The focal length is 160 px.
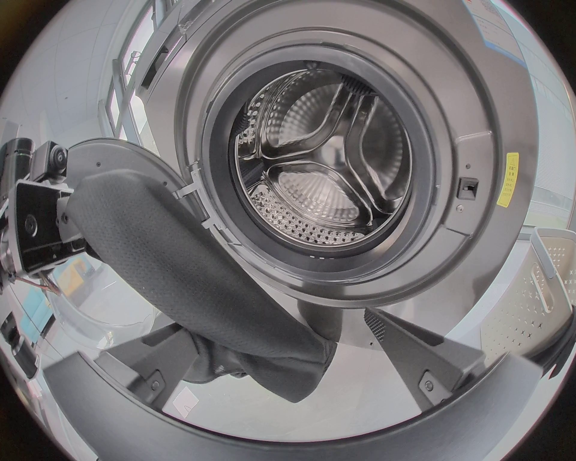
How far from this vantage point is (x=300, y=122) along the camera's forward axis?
15.28 inches

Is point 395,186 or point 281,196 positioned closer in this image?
point 395,186

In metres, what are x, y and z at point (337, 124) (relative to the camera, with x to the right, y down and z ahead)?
(0.123, -0.265, 0.334)

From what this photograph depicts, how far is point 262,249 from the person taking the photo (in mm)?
292

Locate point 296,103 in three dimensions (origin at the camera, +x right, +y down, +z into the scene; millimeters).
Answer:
(23, -362, 371)

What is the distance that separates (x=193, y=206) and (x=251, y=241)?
128 mm

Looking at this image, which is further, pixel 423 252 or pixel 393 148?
pixel 393 148

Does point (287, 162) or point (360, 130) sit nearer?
point (360, 130)

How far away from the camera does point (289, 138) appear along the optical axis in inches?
16.90

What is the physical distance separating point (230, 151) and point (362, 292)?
0.333 metres

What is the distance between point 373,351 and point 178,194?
23.81 inches

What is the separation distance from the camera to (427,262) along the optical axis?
0.151 meters

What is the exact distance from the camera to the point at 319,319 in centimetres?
33.7

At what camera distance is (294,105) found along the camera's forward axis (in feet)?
1.234

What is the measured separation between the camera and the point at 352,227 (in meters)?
0.490

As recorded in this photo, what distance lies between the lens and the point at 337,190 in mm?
447

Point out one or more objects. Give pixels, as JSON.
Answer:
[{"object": "garment", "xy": [180, 270]}]

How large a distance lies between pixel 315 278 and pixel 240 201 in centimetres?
20.6
